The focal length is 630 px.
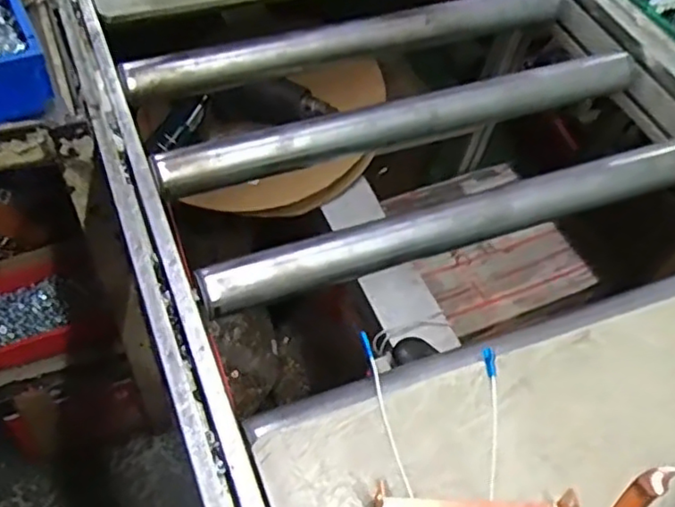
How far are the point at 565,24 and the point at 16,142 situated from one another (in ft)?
2.413

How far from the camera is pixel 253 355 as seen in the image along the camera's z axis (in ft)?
3.812

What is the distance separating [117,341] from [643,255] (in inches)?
34.79

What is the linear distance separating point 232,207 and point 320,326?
413mm

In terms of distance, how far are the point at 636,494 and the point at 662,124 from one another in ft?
2.004

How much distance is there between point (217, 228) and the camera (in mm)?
1029

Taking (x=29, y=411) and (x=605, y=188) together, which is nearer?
(x=605, y=188)

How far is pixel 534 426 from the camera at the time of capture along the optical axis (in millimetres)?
494

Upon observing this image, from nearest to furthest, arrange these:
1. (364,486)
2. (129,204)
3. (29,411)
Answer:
(364,486), (129,204), (29,411)

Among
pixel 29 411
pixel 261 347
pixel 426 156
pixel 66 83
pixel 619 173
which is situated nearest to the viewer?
pixel 66 83

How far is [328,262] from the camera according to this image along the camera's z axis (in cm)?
58.7

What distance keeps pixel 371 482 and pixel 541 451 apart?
0.441 feet

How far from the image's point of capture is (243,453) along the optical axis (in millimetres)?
447

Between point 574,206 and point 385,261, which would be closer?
point 385,261

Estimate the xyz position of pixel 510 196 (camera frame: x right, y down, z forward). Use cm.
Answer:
(17.3, -5.6, 66.2)

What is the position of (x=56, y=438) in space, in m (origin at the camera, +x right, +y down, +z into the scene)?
(-0.477, 0.314, 1.012)

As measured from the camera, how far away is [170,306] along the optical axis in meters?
0.519

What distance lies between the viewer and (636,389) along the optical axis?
0.524 meters

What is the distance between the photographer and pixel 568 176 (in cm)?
69.1

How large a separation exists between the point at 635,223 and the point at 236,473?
3.130 feet

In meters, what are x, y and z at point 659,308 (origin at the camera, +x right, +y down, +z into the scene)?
(0.277, 0.049, 0.572)

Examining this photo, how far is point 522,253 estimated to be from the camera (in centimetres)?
117.7
